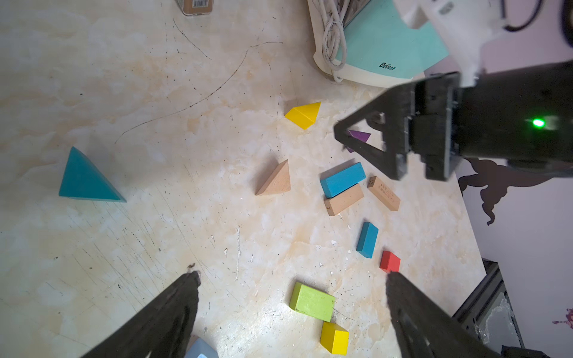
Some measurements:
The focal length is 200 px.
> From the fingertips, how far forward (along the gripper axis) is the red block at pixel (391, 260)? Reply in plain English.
Looks like 18.4cm.
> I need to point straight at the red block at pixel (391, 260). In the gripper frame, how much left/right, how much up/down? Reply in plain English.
You'd move 18.0cm to the right and 19.9cm down.
